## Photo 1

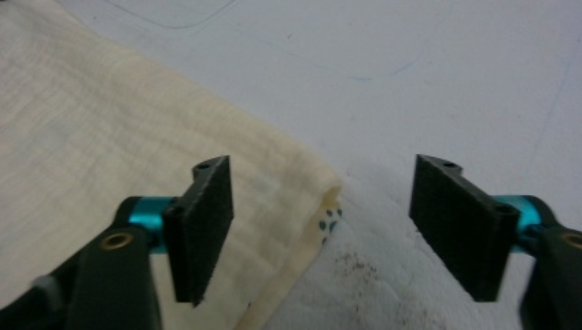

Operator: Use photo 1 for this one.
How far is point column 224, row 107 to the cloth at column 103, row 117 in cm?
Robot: 7.7
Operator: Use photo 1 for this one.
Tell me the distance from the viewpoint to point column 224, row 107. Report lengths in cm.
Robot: 14.3
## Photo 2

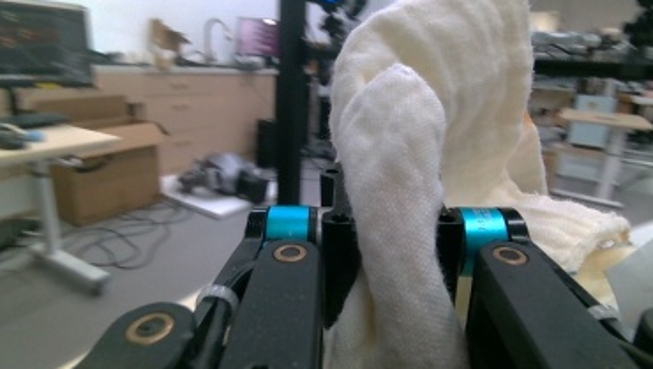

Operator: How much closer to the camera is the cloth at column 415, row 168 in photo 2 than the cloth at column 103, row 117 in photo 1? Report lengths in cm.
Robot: 9.0
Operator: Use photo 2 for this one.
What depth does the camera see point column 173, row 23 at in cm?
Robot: 305.4
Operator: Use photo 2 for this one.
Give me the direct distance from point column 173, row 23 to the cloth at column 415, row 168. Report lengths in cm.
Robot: 346.6
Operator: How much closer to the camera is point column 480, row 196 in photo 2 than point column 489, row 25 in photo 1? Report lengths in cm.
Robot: 2.7
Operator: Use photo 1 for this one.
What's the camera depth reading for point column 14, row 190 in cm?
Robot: 14.7
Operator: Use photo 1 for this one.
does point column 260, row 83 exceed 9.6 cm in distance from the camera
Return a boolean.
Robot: True
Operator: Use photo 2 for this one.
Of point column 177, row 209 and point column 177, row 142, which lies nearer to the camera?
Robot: point column 177, row 209
